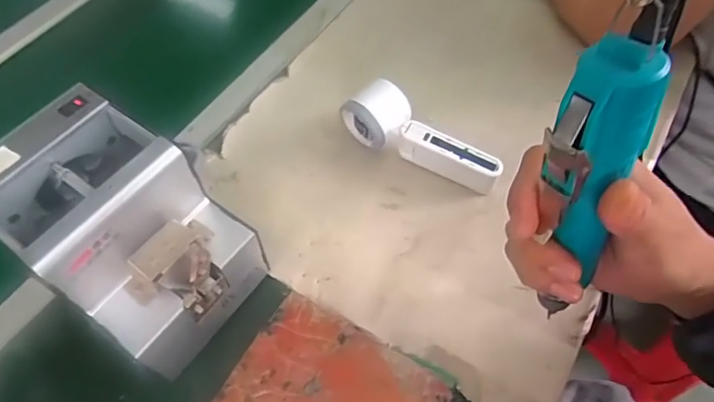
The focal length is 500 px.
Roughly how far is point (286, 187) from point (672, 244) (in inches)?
13.27

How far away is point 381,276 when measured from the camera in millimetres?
449

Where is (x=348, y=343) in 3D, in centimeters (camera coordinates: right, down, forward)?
(-0.7, 10.7, 38.0)

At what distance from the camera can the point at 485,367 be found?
408 millimetres

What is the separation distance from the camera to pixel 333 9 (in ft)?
2.15

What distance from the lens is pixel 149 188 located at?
13.65 inches

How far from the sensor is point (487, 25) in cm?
60.6

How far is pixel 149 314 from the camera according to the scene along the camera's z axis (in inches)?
13.99

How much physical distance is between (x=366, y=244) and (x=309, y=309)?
3.98 inches

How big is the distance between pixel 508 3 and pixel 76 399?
0.63m

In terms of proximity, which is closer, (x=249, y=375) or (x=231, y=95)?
(x=249, y=375)

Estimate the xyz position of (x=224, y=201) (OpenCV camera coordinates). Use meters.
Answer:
(-0.132, 0.001, 0.493)

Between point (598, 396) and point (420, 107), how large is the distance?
352 mm

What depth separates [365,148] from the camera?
52.7cm

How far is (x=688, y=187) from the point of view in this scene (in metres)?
0.65

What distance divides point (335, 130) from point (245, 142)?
97 millimetres

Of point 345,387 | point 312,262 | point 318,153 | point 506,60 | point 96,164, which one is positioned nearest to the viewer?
point 345,387

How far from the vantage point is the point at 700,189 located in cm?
64.5

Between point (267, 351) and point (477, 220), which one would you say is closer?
point (267, 351)

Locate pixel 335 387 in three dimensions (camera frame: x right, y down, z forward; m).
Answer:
(-0.016, 0.134, 0.364)

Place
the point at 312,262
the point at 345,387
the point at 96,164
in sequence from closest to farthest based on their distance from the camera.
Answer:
the point at 345,387 → the point at 96,164 → the point at 312,262

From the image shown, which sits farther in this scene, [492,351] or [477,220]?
[477,220]

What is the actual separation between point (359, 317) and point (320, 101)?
0.814 feet
